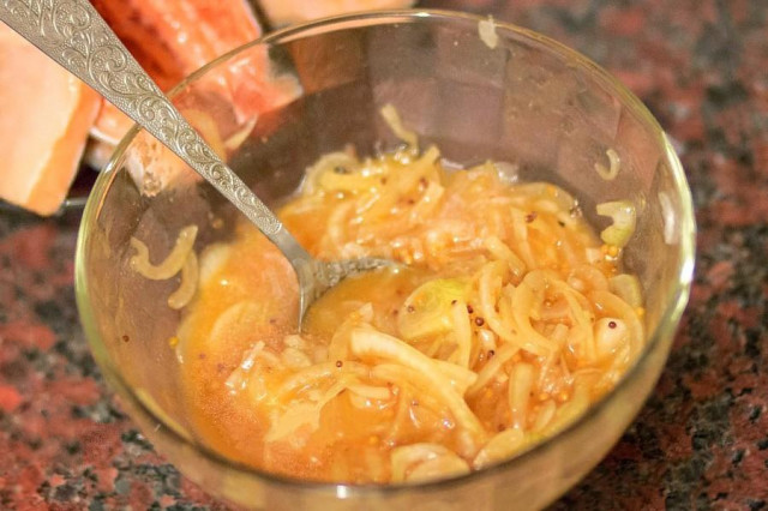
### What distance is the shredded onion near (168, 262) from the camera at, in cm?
37.4 cm.

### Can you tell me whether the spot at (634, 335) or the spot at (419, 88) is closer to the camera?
The spot at (634, 335).

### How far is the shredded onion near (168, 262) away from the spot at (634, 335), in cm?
11.7 cm.

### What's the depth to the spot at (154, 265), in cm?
36.9 cm.

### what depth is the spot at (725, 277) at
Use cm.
39.4 cm.

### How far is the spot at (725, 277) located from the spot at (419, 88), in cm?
9.5 cm.

